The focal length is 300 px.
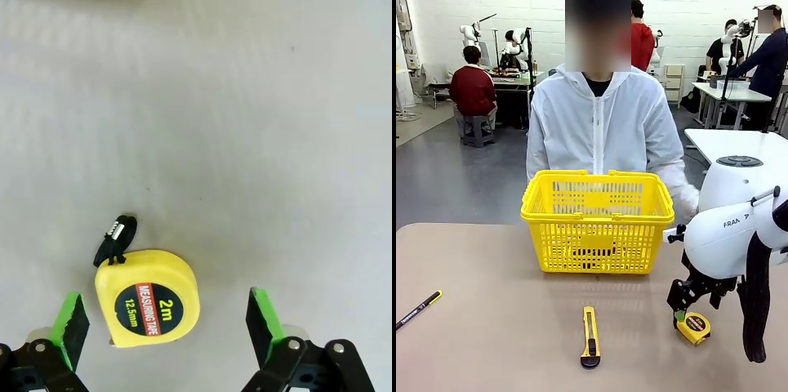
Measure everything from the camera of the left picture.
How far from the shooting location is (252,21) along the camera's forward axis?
0.145 m

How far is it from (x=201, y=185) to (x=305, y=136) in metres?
0.068

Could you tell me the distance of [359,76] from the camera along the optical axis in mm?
149

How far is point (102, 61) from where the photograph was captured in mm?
155

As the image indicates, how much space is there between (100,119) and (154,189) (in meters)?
0.053

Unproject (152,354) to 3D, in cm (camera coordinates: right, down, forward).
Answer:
(-3.3, 12.7, 21.5)

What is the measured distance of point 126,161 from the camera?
0.562 feet

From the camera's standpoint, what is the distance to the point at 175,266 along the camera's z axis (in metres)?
0.172

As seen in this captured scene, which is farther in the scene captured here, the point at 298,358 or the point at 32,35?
the point at 32,35

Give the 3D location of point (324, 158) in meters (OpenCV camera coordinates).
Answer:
(0.076, -0.022, 0.165)

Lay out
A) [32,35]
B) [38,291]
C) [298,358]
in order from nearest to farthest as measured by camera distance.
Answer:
1. [298,358]
2. [32,35]
3. [38,291]

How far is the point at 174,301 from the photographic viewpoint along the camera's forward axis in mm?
173

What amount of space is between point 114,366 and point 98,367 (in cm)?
1.7

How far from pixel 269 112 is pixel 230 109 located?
0.073 ft

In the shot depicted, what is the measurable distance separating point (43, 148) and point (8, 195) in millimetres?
47

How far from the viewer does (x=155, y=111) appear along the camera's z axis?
16.3 cm

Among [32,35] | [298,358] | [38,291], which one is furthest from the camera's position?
[38,291]

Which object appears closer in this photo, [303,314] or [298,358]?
[298,358]

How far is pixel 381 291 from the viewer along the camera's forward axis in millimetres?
189

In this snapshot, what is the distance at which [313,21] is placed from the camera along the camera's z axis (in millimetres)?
142

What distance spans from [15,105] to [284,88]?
0.546 feet

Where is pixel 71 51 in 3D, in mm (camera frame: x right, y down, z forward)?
(-72, -88, 153)

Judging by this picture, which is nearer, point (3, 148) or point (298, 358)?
point (298, 358)
